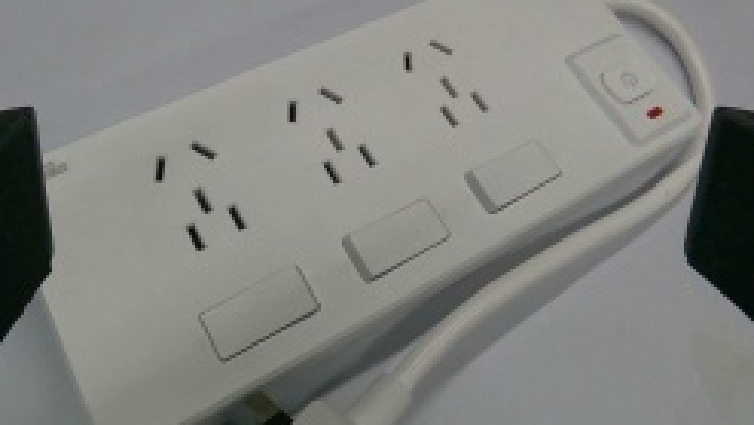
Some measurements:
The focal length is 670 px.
(1) How long is the power strip, as best you can tell? Answer in a sentence.
Solution: In the real world, the longest dimension of the power strip is about 8.2 inches.
(2) What would you say the width of the power strip is? Answer in a sentence.
Solution: The true width of the power strip is 3.4 inches.
